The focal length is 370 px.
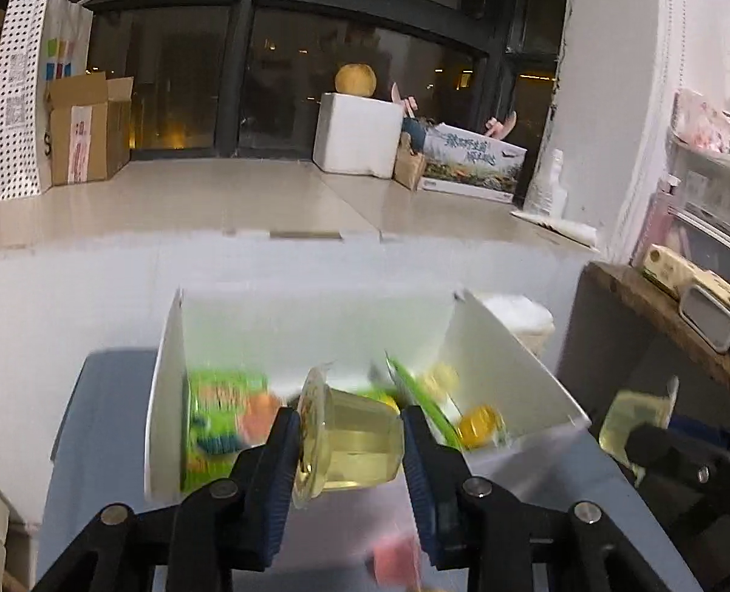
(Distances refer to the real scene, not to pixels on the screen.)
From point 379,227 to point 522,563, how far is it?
471mm

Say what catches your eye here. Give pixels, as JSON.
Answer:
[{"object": "clear yellow jelly cup", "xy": [350, 437]}]

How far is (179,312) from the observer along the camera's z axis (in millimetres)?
296

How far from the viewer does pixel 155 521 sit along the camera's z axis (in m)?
0.063

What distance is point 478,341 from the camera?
364 mm

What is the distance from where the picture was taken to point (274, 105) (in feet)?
2.739

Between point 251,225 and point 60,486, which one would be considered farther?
point 251,225

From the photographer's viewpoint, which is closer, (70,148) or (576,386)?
(70,148)

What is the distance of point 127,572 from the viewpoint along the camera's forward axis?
4.6cm

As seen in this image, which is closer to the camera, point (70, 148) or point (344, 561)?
point (344, 561)

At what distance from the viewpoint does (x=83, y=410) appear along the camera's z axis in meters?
0.282

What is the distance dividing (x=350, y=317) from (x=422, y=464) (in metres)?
0.276

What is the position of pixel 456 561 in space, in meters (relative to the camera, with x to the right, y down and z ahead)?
(0.020, 0.055, 0.062)

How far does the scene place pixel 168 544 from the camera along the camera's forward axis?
58 mm

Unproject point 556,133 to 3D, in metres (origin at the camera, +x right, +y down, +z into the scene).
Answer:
(0.472, -0.408, 0.775)

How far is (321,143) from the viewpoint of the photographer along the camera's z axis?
0.791 metres

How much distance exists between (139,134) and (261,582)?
3.070 ft

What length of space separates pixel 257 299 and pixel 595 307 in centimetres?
77.3
